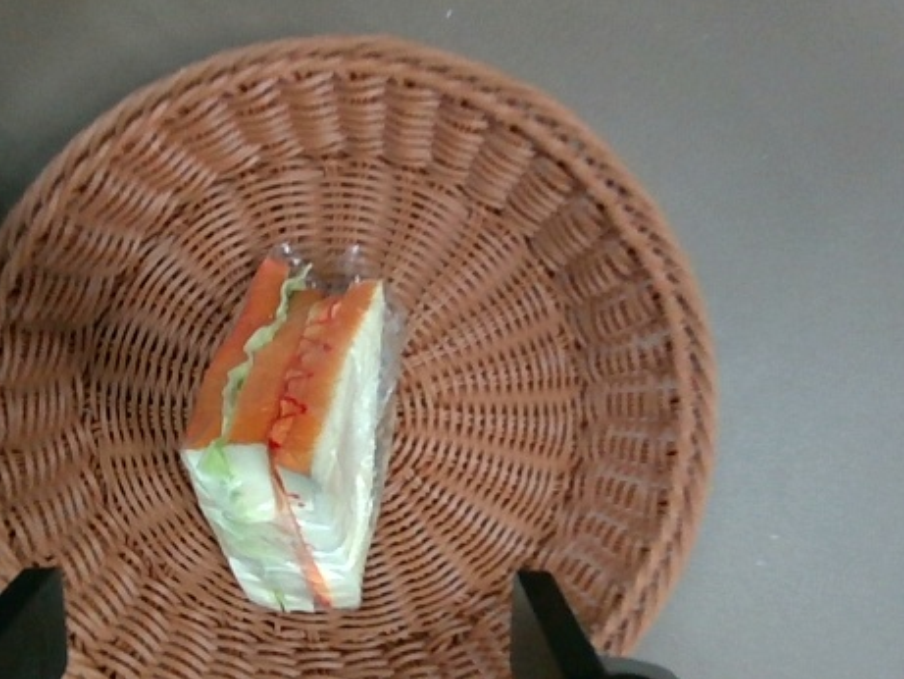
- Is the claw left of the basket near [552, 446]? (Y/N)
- Y
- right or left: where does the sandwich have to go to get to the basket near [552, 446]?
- right
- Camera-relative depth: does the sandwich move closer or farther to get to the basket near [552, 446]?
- farther
